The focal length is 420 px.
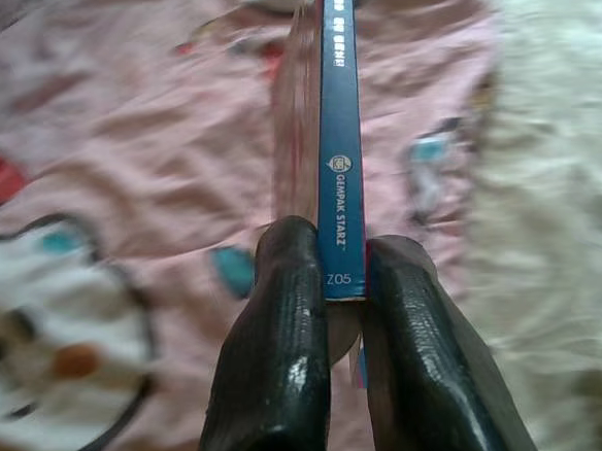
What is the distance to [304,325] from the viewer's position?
0.205 ft

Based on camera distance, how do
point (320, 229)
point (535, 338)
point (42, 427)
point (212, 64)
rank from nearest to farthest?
point (320, 229), point (42, 427), point (535, 338), point (212, 64)

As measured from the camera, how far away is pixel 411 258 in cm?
8.0

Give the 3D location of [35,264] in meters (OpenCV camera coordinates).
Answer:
(-0.180, 0.026, 0.284)

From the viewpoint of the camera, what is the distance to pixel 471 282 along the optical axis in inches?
13.75

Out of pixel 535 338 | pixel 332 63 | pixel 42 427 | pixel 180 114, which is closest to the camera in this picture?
pixel 332 63

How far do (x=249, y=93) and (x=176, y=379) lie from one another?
25.7 centimetres

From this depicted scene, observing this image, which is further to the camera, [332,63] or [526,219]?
[526,219]

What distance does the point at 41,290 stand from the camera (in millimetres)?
279

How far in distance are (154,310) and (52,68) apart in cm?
31.9

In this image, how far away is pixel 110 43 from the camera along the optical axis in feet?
1.585

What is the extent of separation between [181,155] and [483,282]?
0.281 m

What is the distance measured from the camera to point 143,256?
308 mm

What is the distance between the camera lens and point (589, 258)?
36.5 cm

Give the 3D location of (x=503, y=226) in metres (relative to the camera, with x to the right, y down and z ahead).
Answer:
(0.192, 0.001, 0.389)

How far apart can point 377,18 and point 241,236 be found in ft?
1.142

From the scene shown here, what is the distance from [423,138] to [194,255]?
25.1 centimetres

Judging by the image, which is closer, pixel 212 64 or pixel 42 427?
pixel 42 427

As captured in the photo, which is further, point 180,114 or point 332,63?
point 180,114

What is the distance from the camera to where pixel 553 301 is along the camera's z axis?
33.8 centimetres

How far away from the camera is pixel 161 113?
377 mm

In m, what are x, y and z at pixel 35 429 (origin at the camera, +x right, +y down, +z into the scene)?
(-0.165, 0.127, 0.261)

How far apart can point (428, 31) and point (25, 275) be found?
48.9cm
